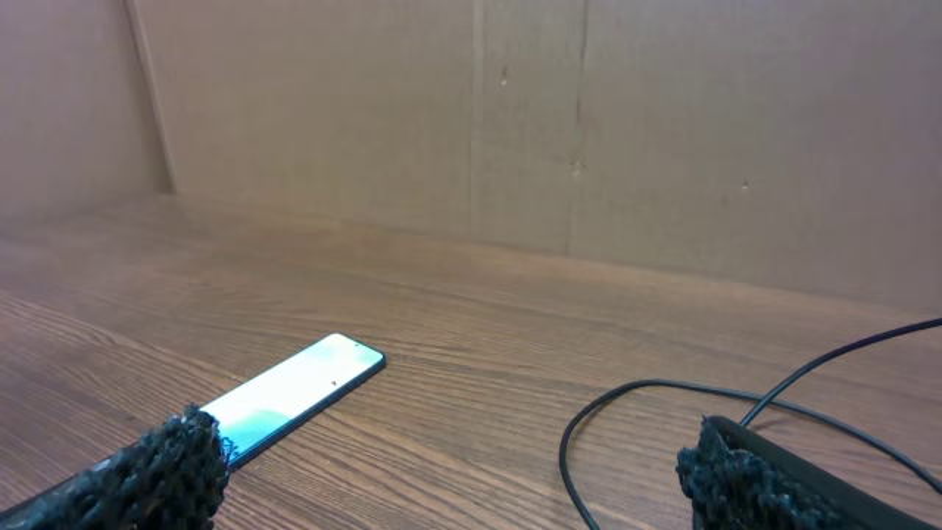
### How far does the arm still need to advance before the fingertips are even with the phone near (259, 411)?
21.9 centimeters

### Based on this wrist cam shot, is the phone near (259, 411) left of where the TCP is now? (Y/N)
Y

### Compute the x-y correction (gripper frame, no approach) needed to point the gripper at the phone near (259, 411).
left by 16.4 centimeters, then down by 19.1 centimeters

